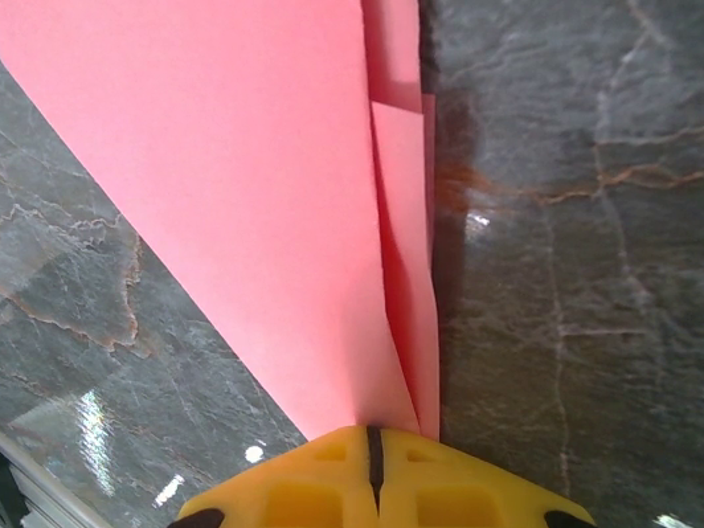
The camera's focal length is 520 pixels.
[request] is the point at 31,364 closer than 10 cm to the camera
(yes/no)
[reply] no
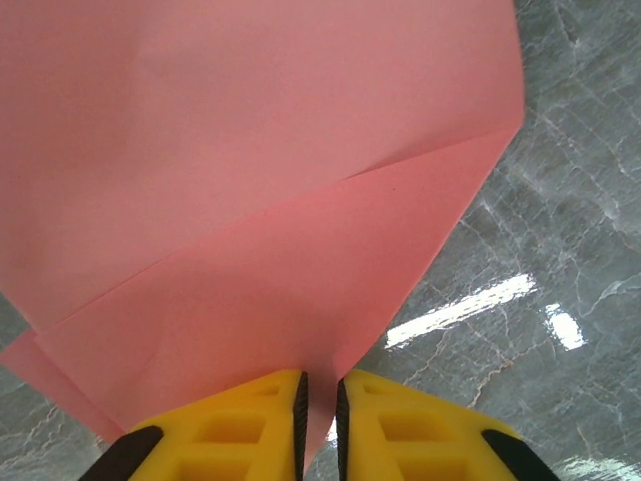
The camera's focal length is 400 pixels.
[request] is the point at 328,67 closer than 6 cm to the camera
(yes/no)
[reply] no
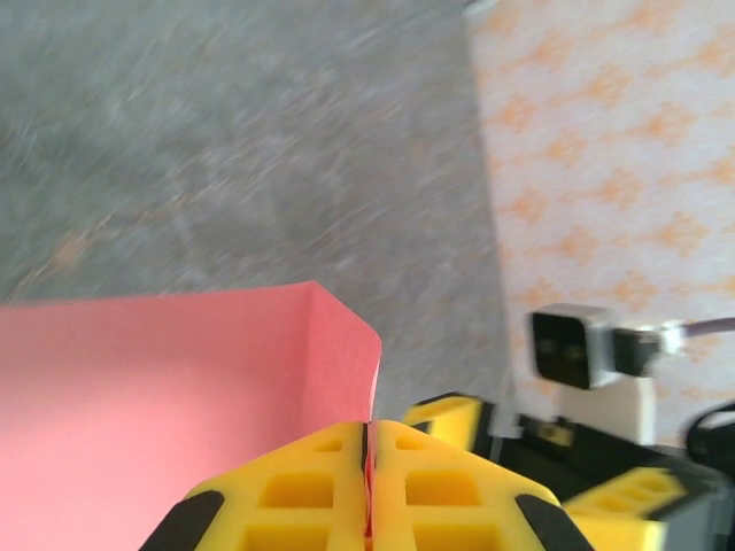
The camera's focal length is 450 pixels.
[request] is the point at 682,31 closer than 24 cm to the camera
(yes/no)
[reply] no
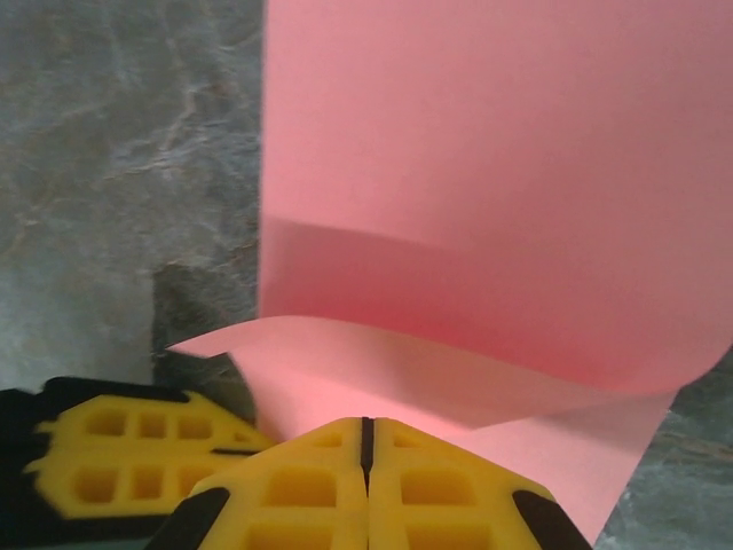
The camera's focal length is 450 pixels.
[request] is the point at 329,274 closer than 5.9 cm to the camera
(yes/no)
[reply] no
